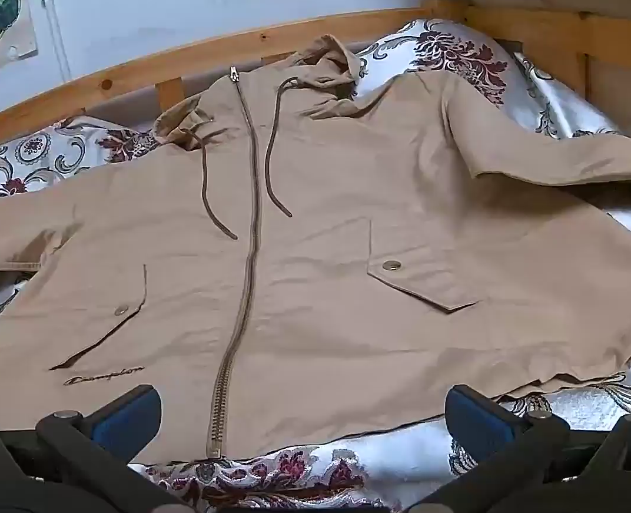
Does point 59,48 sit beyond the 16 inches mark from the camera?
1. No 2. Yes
2
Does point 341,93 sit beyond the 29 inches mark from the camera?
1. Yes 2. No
2
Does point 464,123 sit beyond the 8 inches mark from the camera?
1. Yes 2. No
1
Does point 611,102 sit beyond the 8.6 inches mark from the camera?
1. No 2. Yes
2
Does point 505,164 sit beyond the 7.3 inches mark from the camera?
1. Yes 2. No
1
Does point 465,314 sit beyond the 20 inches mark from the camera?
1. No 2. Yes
1
